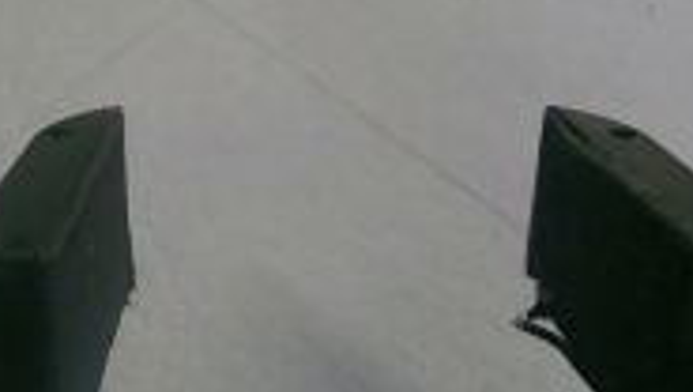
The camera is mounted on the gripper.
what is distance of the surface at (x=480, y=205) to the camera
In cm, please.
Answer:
17.0
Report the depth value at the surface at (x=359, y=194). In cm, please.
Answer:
16.8
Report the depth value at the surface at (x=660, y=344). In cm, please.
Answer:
7.9
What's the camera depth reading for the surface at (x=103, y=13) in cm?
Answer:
18.4
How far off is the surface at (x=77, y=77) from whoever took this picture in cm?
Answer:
17.5
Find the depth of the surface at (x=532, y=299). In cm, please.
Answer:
16.1
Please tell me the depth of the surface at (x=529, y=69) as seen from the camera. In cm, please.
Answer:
18.8
